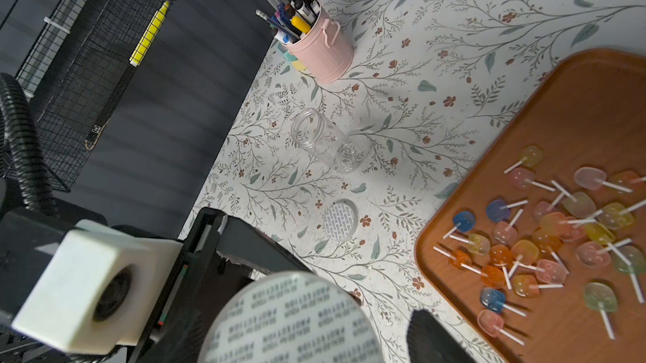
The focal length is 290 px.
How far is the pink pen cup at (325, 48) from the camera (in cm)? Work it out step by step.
Real size ~ 8.2 cm
Endpoints: (307, 67), (340, 33)
Size in the image = sqrt((340 - 307)**2 + (67 - 33)**2) = 47 px
Depth = focal length * real size / size in the image = 290 * 8.2 / 47 = 50.6 cm
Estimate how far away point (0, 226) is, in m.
0.099
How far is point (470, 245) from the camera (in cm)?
33.7
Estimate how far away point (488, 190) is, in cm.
34.5
